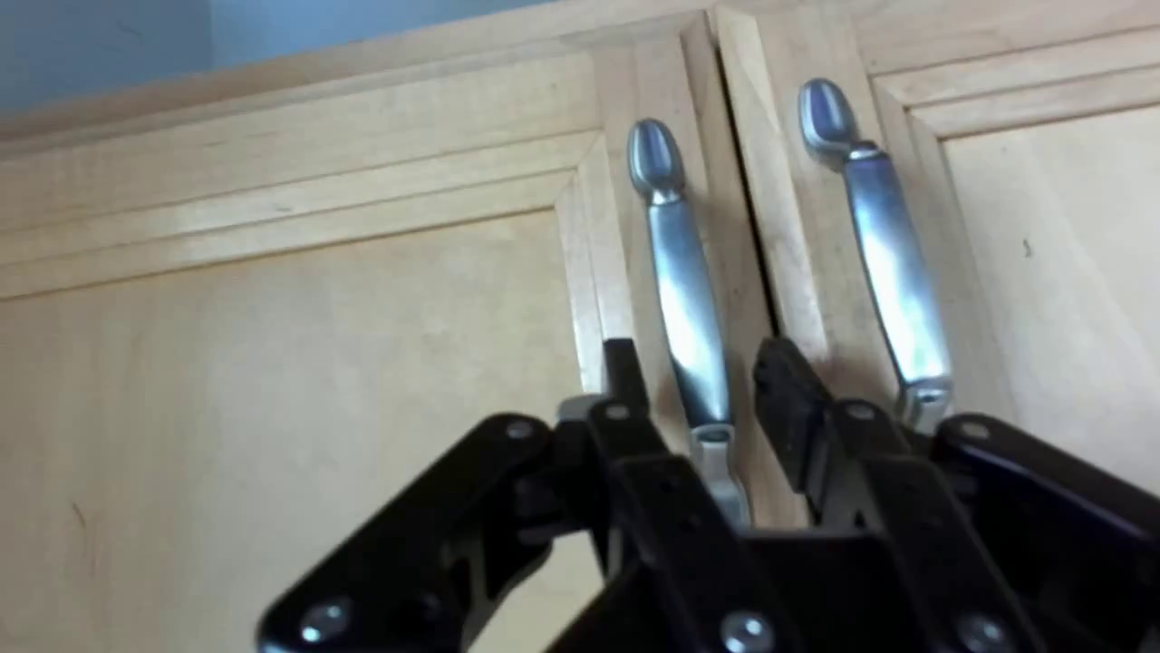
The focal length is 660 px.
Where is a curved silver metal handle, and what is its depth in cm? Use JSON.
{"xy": [654, 155], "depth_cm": 18.9}
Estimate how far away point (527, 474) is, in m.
0.111
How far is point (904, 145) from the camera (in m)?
0.187
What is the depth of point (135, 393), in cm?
21.1
